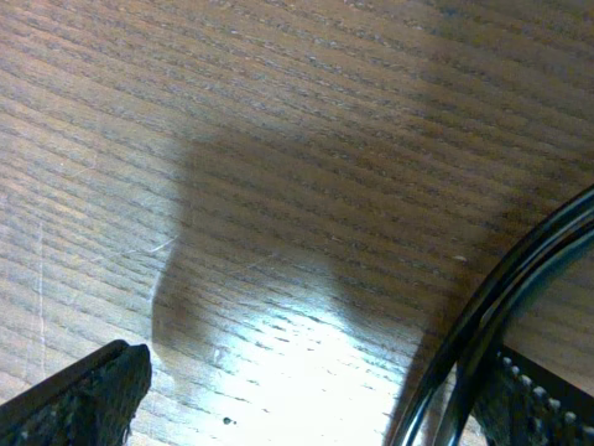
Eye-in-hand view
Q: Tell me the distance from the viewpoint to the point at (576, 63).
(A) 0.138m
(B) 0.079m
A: (B) 0.079m
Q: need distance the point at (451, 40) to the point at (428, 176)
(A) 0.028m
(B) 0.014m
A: (A) 0.028m
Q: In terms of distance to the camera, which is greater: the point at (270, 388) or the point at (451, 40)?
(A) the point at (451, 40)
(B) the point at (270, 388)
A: (B) the point at (270, 388)
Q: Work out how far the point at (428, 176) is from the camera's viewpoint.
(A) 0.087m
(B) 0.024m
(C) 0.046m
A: (A) 0.087m
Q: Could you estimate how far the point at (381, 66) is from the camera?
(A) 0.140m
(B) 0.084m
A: (B) 0.084m
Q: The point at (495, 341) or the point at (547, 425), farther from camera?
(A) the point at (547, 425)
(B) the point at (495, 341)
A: (B) the point at (495, 341)
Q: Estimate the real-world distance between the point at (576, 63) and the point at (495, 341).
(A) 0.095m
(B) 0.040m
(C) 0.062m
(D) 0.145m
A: (C) 0.062m
